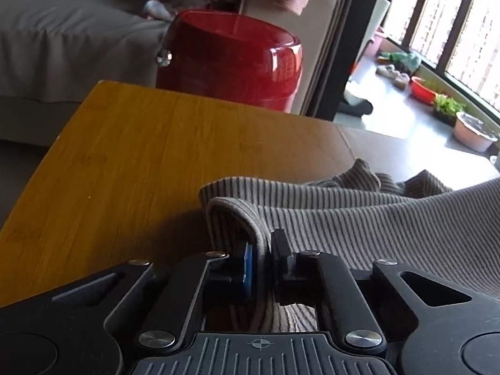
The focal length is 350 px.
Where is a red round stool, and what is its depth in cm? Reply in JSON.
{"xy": [220, 55], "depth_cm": 52.6}
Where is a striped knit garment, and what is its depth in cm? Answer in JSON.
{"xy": [483, 237], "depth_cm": 20.1}
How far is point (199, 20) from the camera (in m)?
0.554
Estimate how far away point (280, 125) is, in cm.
36.6
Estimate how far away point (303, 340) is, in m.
0.061
